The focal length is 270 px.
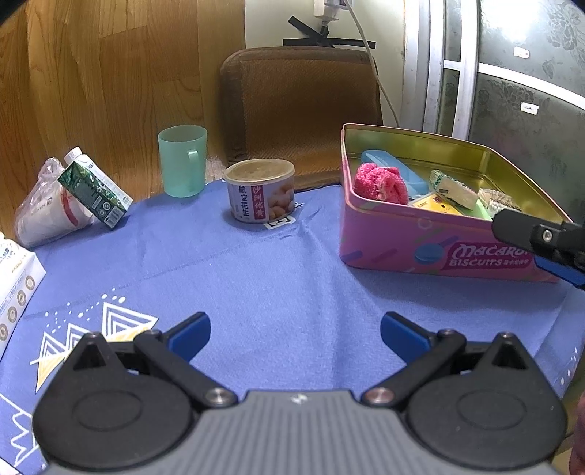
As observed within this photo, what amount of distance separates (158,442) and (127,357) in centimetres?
5.0

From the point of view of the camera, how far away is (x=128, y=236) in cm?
30.2

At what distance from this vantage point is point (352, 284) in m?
0.225

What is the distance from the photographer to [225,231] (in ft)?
0.978

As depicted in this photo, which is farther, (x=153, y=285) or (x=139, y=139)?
(x=139, y=139)

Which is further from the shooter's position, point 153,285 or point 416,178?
point 416,178

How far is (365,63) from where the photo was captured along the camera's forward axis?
1.547ft

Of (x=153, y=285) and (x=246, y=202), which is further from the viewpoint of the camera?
(x=246, y=202)

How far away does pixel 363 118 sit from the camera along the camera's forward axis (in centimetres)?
54.3

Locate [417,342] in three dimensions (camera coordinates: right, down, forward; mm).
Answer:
(47, 37, 97)

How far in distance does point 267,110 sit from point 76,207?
365 millimetres

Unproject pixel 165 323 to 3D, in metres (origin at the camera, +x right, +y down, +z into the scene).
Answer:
(-0.107, 0.058, 0.195)

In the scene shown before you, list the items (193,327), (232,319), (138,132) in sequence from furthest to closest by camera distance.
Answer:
(138,132) > (232,319) > (193,327)

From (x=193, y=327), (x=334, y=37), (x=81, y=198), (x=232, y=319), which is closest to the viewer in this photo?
(x=193, y=327)

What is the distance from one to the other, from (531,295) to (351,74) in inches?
20.09

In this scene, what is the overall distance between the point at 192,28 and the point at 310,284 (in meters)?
0.461

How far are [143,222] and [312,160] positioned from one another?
0.314 m

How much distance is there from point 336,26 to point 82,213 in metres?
0.591

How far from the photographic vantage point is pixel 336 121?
514mm

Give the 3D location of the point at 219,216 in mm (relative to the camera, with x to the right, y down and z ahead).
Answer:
(-100, -42, 328)

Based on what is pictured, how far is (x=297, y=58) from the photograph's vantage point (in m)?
0.416

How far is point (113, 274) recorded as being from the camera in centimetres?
24.0

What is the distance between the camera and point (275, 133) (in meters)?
0.474
